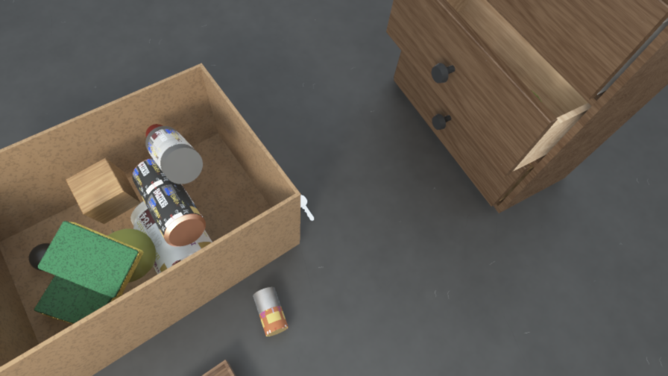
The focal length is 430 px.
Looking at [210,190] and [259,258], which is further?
[210,190]

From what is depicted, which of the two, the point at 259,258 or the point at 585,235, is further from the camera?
the point at 585,235

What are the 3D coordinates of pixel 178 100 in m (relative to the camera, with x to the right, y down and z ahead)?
(-0.235, -0.133, 0.654)

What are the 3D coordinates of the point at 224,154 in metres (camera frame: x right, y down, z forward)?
(-0.192, -0.058, 0.755)

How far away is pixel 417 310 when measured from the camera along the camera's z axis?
0.655 m

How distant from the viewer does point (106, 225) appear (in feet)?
2.222

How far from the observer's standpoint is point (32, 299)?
0.616m

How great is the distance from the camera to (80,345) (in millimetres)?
486

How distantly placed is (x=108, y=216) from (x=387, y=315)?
16.64 inches

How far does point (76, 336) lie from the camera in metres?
0.464

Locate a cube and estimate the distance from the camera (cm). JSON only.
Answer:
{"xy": [103, 191], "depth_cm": 56.2}

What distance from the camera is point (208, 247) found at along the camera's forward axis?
0.500 m

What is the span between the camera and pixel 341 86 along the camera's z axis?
854mm

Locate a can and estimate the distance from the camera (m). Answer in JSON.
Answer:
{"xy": [168, 205], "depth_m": 0.538}

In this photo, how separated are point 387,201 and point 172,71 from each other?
1.592ft

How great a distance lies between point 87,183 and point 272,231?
9.79 inches

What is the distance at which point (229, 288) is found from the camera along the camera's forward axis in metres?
0.648

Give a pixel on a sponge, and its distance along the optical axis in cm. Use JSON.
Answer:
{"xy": [70, 301], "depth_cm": 58.8}

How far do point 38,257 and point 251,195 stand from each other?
1.026ft

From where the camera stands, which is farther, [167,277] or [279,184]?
[279,184]
